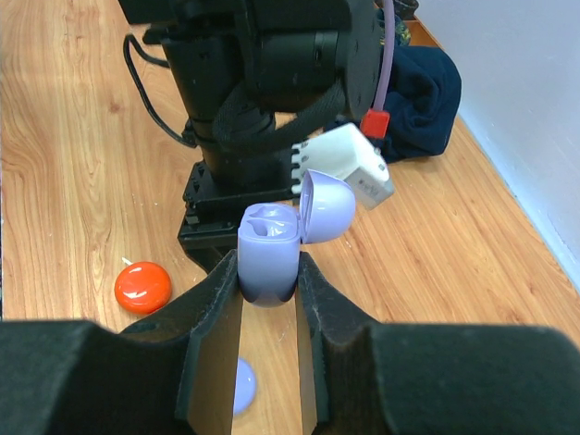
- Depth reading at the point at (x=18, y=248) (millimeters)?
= 324
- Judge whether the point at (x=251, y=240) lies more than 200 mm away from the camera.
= No
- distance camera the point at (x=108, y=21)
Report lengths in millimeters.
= 503
